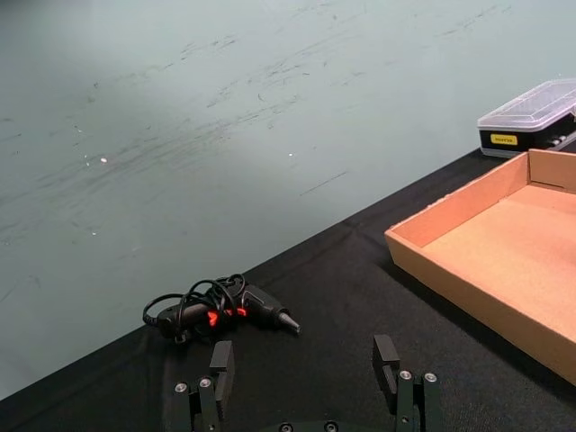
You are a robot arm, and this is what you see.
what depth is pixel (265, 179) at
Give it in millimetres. 719
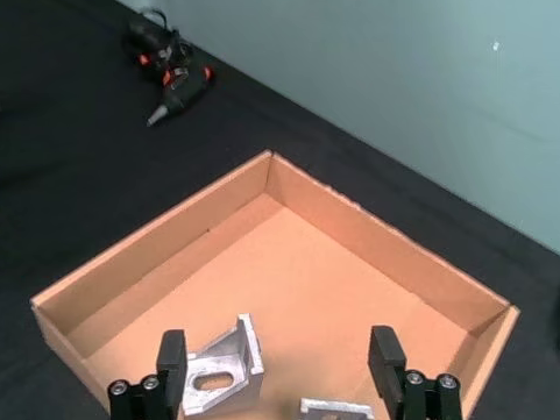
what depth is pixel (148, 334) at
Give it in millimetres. 274
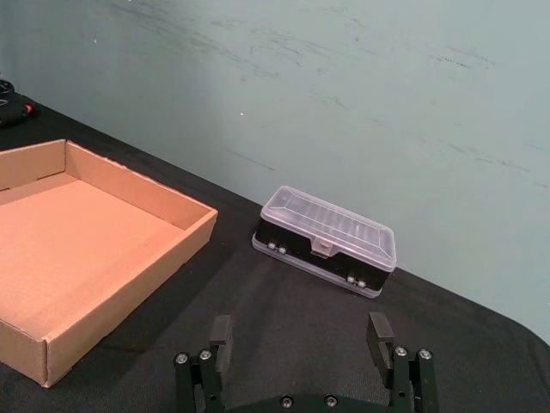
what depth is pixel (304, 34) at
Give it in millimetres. 627
